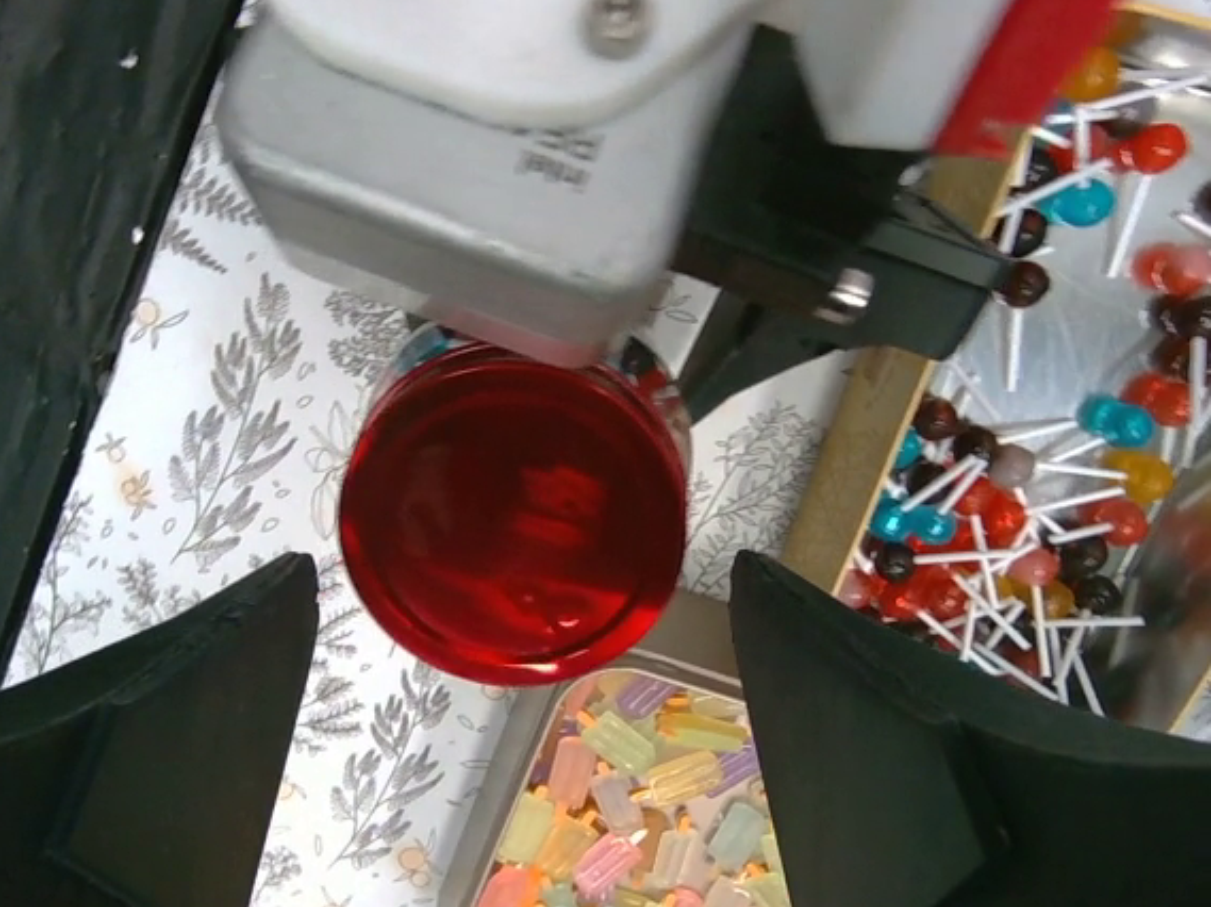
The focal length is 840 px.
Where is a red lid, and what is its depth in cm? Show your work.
Position in the image: (513, 497)
Edge pixels: (343, 486), (681, 553)
Size in the image = sqrt((681 - 343)^2 + (553 - 486)^2) = 345 px
Real size ≈ 6.0 cm
Distance = focal length * real size / size in the image = 840 * 6.0 / 345 = 14.6 cm
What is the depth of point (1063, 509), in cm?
27.1
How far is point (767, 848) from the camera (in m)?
0.32
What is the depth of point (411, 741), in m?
0.32
